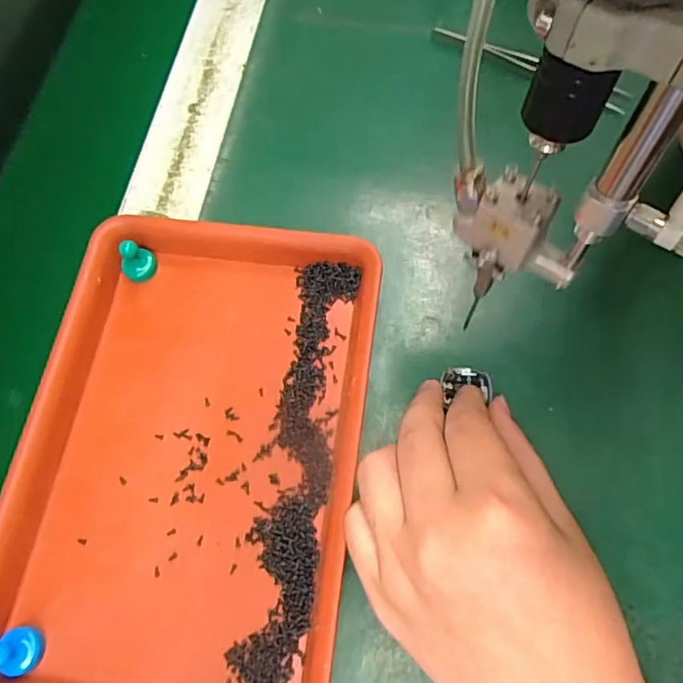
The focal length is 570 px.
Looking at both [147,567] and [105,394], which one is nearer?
[147,567]

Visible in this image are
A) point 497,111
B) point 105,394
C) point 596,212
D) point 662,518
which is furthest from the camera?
point 497,111

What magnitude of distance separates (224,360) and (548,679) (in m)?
0.198

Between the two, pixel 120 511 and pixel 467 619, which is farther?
pixel 120 511

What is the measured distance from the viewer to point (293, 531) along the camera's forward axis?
0.259 meters

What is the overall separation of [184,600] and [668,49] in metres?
0.264

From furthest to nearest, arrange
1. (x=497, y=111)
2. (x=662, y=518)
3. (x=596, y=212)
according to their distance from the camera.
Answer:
(x=497, y=111) → (x=662, y=518) → (x=596, y=212)

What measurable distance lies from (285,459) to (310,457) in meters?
0.012

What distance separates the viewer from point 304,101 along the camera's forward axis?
35.8 centimetres

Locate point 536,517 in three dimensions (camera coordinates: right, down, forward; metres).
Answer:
(0.067, 0.060, 0.194)

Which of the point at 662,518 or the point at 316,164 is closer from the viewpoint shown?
the point at 662,518

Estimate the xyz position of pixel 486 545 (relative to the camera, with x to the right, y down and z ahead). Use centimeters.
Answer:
(4.8, 6.7, 18.7)

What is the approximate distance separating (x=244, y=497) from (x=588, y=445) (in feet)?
0.544

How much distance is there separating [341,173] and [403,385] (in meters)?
0.139

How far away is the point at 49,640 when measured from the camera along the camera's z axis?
0.248m

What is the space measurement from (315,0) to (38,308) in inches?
12.32

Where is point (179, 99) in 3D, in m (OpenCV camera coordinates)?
(-0.106, -0.159, 0.372)

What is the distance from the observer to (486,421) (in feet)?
0.736

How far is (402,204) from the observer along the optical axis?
1.085ft

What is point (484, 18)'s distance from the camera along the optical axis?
181mm

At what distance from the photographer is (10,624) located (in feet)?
0.811

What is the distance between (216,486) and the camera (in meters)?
0.271

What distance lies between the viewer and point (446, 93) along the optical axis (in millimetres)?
358
